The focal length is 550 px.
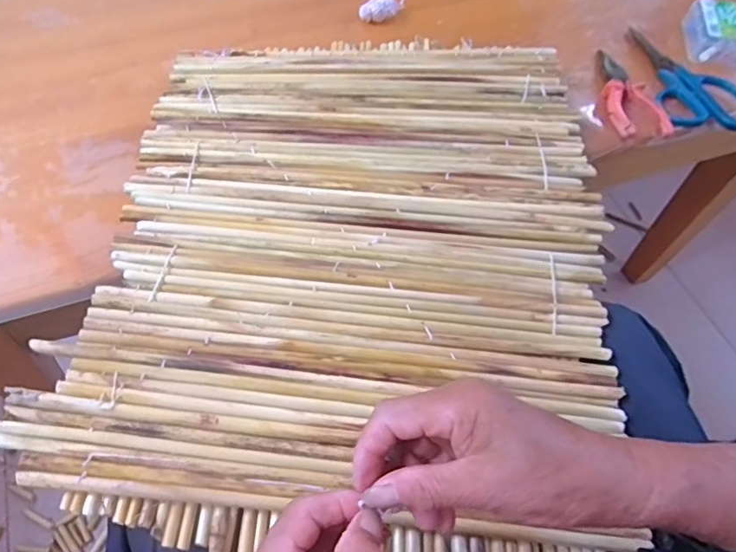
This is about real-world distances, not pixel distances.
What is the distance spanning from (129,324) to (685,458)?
0.352 metres

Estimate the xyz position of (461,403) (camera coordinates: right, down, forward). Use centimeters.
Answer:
(4.1, 5.9, 26.1)

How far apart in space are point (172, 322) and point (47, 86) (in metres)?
0.354

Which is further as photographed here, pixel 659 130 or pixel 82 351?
pixel 659 130

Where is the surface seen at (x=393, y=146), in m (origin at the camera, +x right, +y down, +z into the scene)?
(0.020, -0.125, 0.551)

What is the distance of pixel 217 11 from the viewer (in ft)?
2.180

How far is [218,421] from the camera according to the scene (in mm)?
375

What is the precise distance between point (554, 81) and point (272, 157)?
30.5 centimetres

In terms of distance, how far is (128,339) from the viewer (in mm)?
392

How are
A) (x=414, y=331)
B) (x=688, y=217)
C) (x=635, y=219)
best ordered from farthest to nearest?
(x=635, y=219) → (x=688, y=217) → (x=414, y=331)

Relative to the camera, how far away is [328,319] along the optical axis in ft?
1.442

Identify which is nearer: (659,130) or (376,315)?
(376,315)

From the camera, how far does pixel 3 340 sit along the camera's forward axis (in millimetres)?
465

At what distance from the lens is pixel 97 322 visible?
0.392 m

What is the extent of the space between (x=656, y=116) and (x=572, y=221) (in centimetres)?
17.0

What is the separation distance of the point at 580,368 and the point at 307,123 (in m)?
0.329

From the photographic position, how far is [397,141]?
1.820 feet

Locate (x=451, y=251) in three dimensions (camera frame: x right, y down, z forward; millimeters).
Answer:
(68, -20, 494)

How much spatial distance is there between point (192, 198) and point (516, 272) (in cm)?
28.9

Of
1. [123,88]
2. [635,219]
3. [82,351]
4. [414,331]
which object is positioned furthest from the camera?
[635,219]

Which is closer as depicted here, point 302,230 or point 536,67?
point 302,230

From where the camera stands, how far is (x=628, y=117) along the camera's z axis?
0.617 meters

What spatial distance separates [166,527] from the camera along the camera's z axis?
0.341 metres
